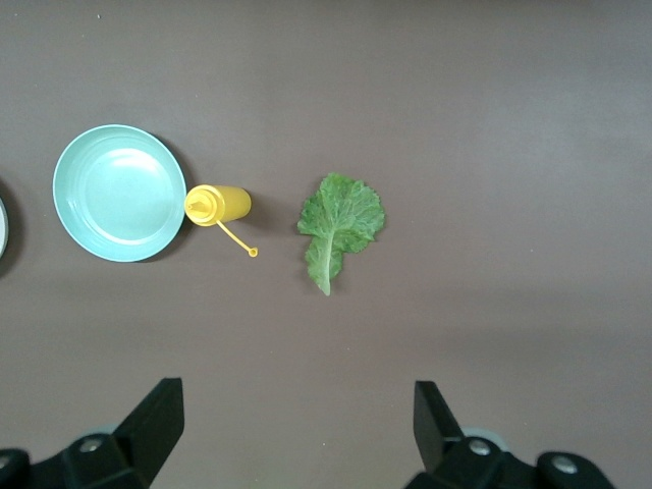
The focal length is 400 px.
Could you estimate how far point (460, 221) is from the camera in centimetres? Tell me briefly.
The estimated depth of point (460, 221) from the camera is 58.5 cm.
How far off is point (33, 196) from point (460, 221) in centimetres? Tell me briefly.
Taking depth into account, point (460, 221) and point (33, 196) are 65.3 cm apart.
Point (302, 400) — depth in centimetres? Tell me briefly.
In camera coordinates, point (302, 400) has a depth of 63.6 cm.
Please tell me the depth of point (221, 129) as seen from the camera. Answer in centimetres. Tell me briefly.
In camera coordinates, point (221, 129) has a depth of 57.7 cm.
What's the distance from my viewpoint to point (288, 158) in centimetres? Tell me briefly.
Relative to the camera, point (288, 158) sits at a depth of 58.0 cm.
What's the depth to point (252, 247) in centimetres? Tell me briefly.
The depth of point (252, 247) is 60.2 cm.
